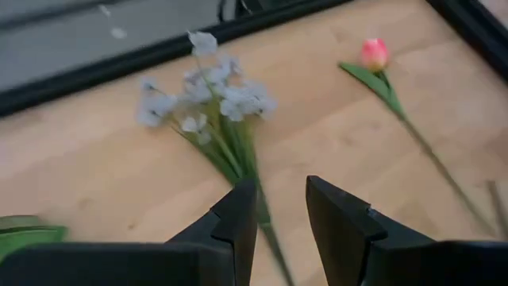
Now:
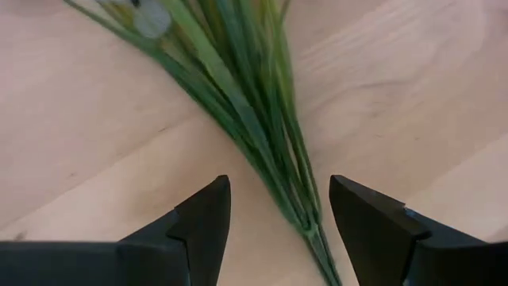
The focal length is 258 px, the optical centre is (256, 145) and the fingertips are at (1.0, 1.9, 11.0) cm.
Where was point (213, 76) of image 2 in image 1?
[228, 158]
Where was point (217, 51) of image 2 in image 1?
[227, 150]
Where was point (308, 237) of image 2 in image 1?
[265, 231]
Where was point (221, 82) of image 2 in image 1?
[229, 161]
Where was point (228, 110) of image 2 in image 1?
[231, 173]
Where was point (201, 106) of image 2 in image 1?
[220, 172]
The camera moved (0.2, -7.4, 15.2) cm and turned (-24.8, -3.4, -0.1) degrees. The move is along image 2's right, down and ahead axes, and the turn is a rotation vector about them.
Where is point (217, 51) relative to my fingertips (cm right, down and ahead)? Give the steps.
Match in image 1: (227, 150)
Lens distortion: small
Without the rotation = (227, 150) rotated by (24.8, 3.4, 0.1) degrees = (241, 32)
Shift in x = 241 − 217 = 24 px
Pixels from centre = 241 − 256 = -15 px
Depth = (focal length × move right − pixels from centre × move ahead) / shift = (258 × 0.2 − (-15) × 15.2) / 24 = (51.6 − (-228)) / 24 = 279.6 / 24 = 11.7 cm
Right of the camera = (x − centre x) × depth / focal length = (217 − 256) × 11.7 / 258 = -1.8 cm
Down from the camera = (y − centre y) × depth / focal length = (51 − 145) × 11.7 / 258 = -4.3 cm
From the fingertips = (right, down, depth) − fingertips = (-1.8, -4.3, 11.7) − (1.0, 1.9, 11.0) = (-2.8, -6.2, 0.7) cm
Would the fingertips close on that exact spot? no
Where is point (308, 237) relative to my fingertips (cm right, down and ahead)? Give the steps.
Match in image 1: (265, 231)
Lens distortion: small
Without the rotation = (265, 231) rotated by (24.8, 3.4, 0.1) degrees = (280, 116)
Shift in y = 116 − 237 = -121 px
Pixels from centre = 116 − 145 = -29 px
Depth = (focal length × move down − pixels from centre × move ahead) / shift = (258 × (-7.4) − (-29) × 15.2) / (-121) = (-1909.2 − (-440.8)) / (-121) = -1468.4 / (-121) = 12.1 cm
Right of the camera = (x − centre x) × depth / focal length = (308 − 256) × 12.1 / 258 = 2.4 cm
Down from the camera = (y − centre y) × depth / focal length = (237 − 145) × 12.1 / 258 = 4.3 cm
From the fingertips = (right, down, depth) − fingertips = (2.4, 4.3, 12.1) − (1.0, 1.9, 11.0) = (1.4, 2.4, 1.1) cm
Would the fingertips close on that exact spot? no
